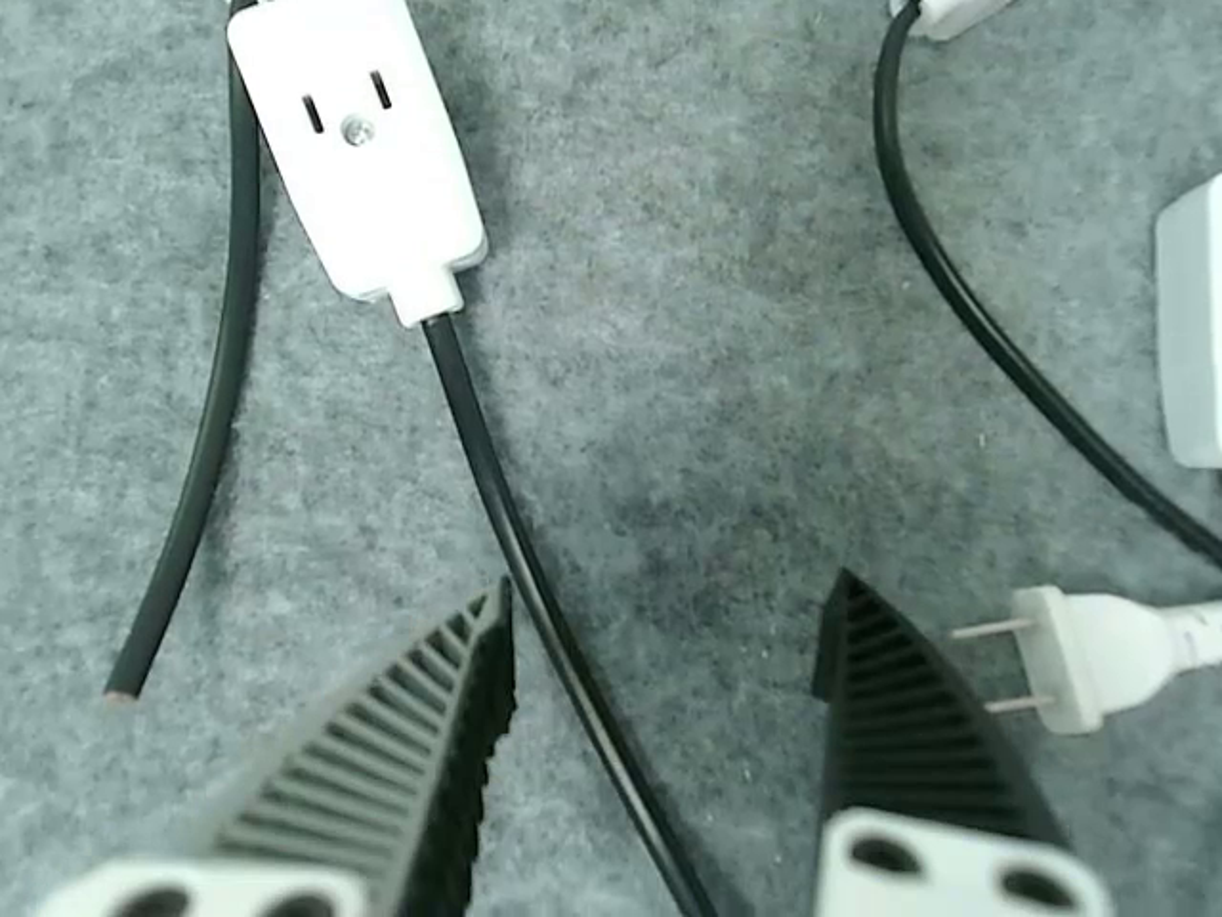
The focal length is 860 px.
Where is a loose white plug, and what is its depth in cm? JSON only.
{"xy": [1089, 660], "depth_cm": 14.2}
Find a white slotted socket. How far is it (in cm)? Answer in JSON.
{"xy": [365, 155], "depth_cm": 14.5}
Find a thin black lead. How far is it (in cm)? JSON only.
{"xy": [499, 518], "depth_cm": 15.3}
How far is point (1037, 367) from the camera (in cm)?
16.1
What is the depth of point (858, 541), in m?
0.157
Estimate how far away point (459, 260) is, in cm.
15.1
